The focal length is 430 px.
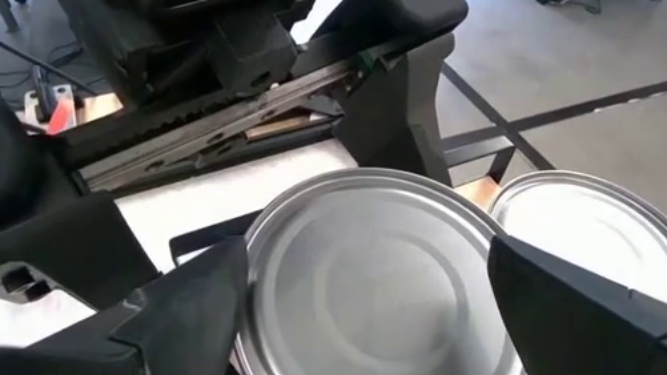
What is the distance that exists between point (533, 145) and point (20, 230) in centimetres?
192.4

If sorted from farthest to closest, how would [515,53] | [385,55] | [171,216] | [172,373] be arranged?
[515,53]
[171,216]
[385,55]
[172,373]

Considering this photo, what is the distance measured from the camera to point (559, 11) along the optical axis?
264.0 centimetres

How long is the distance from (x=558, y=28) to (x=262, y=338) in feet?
9.496

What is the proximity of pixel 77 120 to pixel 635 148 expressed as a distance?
2.044m

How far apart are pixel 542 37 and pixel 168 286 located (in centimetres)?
276.5

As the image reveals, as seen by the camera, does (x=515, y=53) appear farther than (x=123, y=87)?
Yes

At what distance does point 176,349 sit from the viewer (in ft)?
0.220

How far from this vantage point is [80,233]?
95 mm

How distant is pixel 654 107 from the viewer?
78.90 inches

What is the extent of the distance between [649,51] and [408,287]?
2918mm

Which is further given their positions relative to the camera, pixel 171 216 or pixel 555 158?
pixel 555 158

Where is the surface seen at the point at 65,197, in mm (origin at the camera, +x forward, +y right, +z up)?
(97, -60, -2)

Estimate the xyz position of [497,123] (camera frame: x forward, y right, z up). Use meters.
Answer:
(1.871, 0.712, 0.281)

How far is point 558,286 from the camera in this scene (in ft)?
0.260

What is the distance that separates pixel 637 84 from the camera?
2.119 m

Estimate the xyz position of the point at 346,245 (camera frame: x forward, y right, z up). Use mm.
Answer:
(128, 4, -17)

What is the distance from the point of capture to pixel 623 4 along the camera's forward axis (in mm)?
2741

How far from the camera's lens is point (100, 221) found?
0.316 ft

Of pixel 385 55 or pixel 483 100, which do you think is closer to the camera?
pixel 385 55

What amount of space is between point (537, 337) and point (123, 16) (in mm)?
120

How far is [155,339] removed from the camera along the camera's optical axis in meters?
0.061

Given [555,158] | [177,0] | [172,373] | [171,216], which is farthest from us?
[555,158]
